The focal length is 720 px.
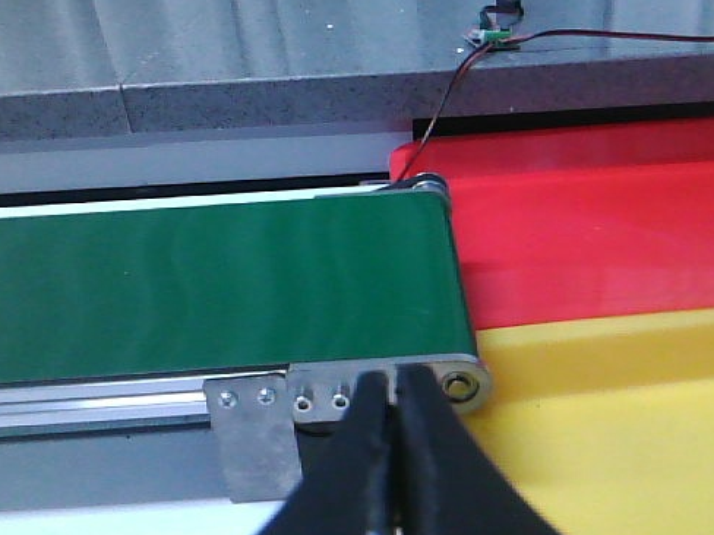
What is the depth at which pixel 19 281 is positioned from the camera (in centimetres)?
36.7

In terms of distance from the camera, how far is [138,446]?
1.183 ft

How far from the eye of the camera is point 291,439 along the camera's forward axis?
30.8 cm

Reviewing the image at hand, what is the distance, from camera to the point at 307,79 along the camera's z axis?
1.763 ft

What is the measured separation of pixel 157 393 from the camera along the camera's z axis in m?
0.300

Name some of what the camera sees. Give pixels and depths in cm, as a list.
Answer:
- red tray [628,224]: 50.0 cm
- yellow tray [686,437]: 32.9 cm

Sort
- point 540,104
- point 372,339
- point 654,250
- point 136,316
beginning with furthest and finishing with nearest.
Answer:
point 540,104 → point 654,250 → point 136,316 → point 372,339

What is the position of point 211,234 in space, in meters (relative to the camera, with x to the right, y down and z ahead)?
(-0.078, -0.018, 0.393)

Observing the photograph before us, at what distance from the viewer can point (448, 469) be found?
82mm

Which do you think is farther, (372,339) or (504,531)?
(372,339)

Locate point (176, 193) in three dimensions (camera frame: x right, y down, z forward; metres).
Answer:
(-0.151, -0.062, 0.609)

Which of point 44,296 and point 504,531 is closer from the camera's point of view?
point 504,531

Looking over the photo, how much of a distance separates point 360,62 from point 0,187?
0.314 meters

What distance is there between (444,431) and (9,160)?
0.588m

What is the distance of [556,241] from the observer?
0.489 metres

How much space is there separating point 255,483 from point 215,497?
0.074ft

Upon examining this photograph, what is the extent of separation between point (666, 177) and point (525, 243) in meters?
0.153

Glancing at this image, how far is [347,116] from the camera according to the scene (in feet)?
1.815
